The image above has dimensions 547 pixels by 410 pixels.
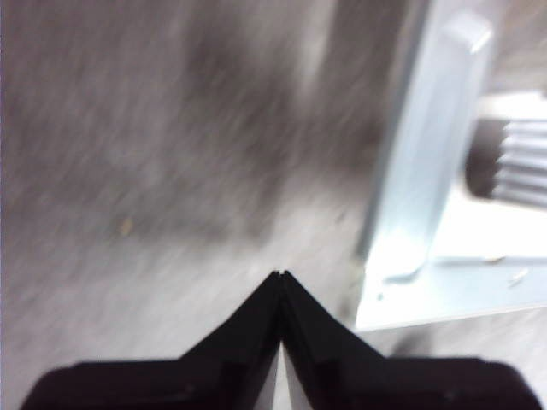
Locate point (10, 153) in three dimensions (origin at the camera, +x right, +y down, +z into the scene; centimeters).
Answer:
(-7.0, -1.4, 10.1)

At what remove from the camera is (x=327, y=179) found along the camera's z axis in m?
0.157

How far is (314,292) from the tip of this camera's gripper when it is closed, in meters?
0.052

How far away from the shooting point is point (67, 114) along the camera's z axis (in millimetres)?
105

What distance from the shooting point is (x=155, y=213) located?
4.94 inches

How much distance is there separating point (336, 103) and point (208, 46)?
53mm

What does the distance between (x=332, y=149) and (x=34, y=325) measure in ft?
0.384

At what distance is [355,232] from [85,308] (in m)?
0.110

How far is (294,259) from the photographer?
161mm

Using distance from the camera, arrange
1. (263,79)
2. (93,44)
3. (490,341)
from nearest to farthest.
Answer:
(93,44) < (263,79) < (490,341)

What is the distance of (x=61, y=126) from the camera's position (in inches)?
4.16

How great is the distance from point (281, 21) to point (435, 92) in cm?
5.4

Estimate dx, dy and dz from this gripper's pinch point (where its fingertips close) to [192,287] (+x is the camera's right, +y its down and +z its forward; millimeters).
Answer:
(-32, 0, 17)

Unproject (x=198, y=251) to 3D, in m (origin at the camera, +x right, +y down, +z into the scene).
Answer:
(-0.029, 0.016, 0.138)

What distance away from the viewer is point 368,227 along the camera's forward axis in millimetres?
119

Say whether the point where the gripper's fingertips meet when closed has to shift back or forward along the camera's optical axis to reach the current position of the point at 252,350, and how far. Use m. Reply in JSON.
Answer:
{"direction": "back", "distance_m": 0.041}

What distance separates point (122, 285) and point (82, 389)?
0.078m

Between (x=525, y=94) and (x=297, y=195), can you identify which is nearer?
(x=297, y=195)

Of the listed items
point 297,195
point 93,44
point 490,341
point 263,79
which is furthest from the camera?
point 490,341

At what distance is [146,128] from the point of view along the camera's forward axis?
4.59 inches

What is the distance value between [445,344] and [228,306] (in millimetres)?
163

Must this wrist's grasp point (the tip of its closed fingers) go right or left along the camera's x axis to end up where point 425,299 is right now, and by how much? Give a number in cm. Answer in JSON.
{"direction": "right", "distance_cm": 4.8}

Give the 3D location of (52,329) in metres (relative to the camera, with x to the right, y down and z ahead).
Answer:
(-0.070, 0.038, 0.120)

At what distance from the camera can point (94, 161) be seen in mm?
112

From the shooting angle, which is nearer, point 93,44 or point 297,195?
point 93,44

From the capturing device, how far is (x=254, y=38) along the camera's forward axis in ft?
0.409
